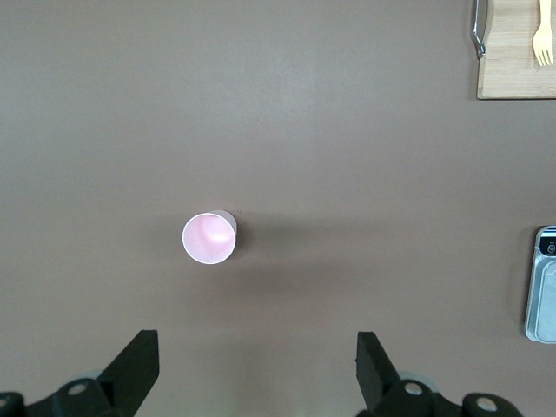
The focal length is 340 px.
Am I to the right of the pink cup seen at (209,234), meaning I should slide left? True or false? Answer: true
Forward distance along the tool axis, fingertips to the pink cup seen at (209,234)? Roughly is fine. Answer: 40 centimeters
